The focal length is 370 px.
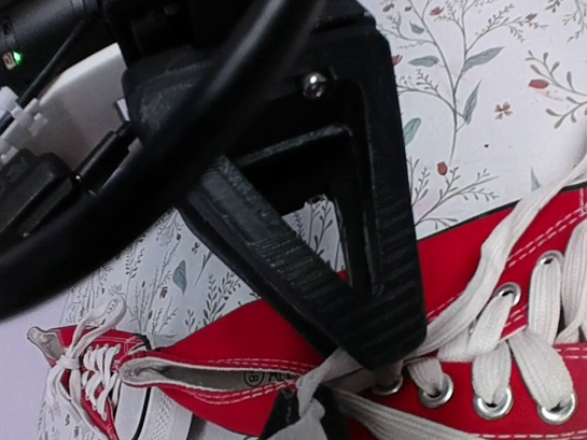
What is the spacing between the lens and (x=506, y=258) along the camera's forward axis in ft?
0.308

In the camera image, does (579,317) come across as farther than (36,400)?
No

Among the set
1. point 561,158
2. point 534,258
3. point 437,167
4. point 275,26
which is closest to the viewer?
point 275,26

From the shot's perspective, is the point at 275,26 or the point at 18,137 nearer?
the point at 275,26

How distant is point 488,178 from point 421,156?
4.1 centimetres

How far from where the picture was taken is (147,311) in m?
0.300

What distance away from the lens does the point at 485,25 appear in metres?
0.190

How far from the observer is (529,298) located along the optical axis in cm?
8.1

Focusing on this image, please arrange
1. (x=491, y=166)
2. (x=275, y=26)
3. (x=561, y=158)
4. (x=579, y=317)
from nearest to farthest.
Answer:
(x=275, y=26)
(x=579, y=317)
(x=561, y=158)
(x=491, y=166)

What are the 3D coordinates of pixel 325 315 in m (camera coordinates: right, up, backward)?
(0.006, -0.019, -0.071)

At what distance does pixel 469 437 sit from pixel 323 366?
41mm

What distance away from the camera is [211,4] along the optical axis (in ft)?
0.233

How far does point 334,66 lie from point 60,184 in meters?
0.077

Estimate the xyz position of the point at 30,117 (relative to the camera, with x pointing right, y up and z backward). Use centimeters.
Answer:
(-7.7, 3.0, -8.6)

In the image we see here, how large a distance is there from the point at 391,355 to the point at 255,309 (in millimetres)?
89

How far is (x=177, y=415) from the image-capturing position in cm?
16.7

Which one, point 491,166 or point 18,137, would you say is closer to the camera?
point 18,137

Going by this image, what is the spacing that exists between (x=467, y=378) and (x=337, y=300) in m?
0.041

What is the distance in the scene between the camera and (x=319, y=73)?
0.264ft

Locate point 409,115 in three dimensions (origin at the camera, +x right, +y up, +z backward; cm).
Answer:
(6.7, 6.1, -20.0)

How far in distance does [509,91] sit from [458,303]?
131mm

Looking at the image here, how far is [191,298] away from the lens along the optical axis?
261mm

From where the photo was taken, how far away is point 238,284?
9.15 inches
